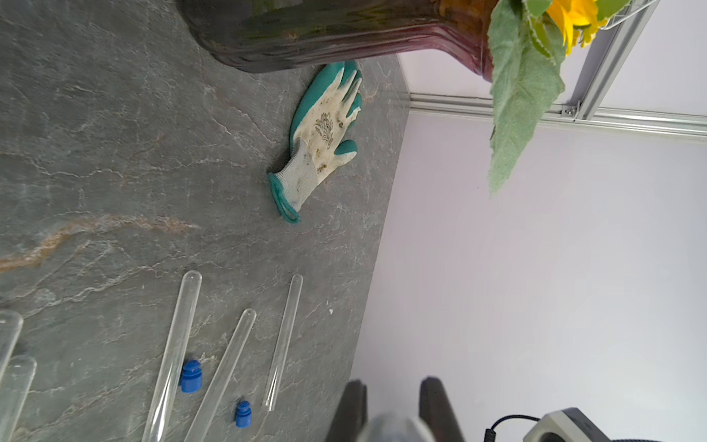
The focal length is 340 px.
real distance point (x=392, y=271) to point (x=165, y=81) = 24.0 inches
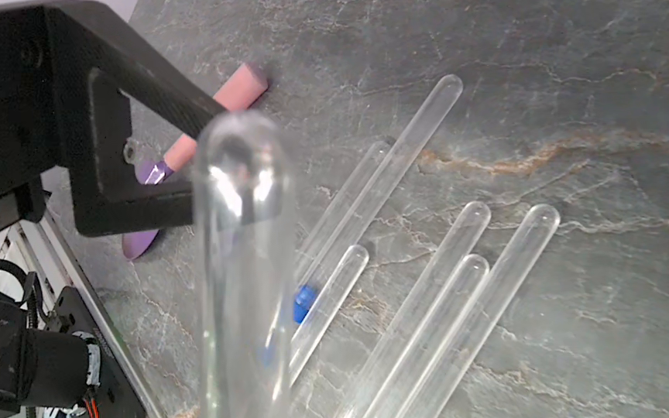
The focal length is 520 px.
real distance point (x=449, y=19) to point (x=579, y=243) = 5.7 inches
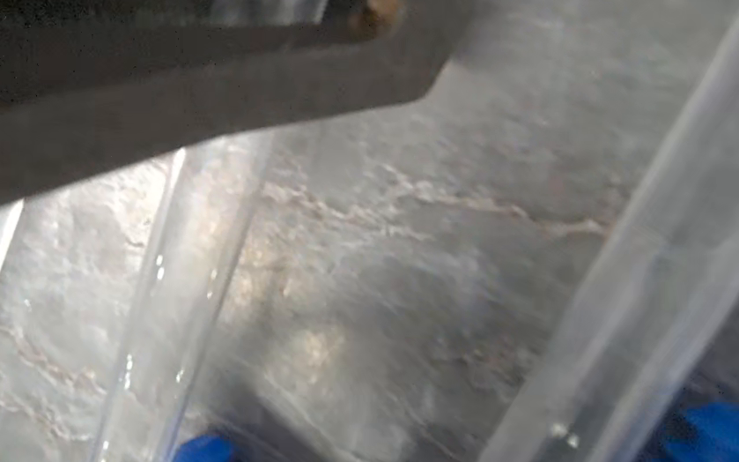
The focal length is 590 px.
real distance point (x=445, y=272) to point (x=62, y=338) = 3.3 inches
